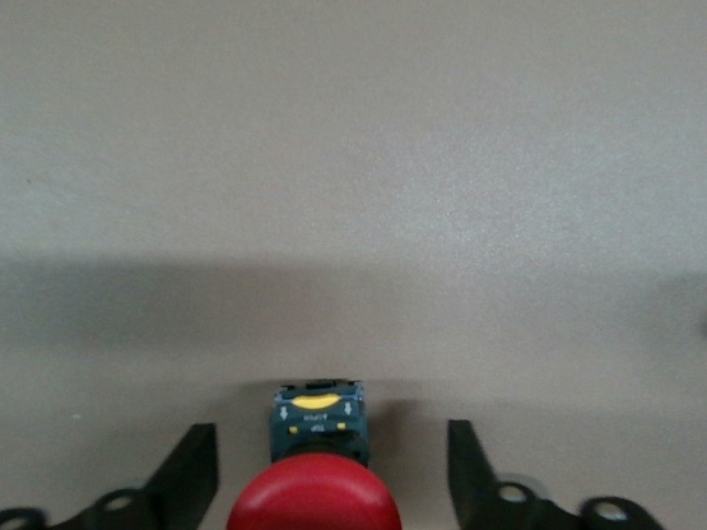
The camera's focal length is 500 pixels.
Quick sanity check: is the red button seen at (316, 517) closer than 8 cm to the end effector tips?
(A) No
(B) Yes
(B)
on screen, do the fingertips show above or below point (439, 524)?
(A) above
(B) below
(A)
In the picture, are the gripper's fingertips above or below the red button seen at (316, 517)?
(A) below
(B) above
(B)
